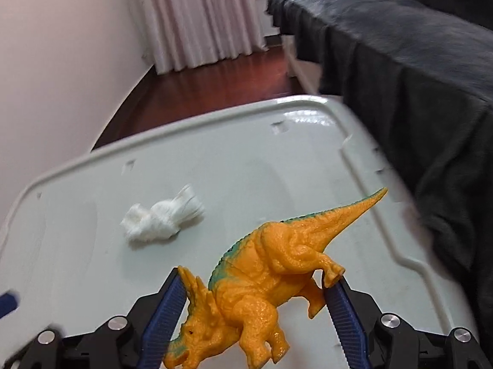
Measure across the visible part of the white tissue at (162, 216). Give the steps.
Physical size ≈ 3.8 cm
Edges: (157, 202), (170, 237)
Apparent size = √((170 - 157)² + (237 - 202)²) = 37 px
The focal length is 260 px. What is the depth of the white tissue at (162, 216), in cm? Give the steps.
Distance = focal length × physical size / apparent size = 260 × 3.8 / 37 = 26.7 cm
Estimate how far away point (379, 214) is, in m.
0.225
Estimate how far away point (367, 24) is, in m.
0.265
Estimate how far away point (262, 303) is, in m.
0.098
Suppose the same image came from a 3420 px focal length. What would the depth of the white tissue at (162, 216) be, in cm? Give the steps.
Distance = focal length × physical size / apparent size = 3420 × 3.8 / 37 = 351.2 cm
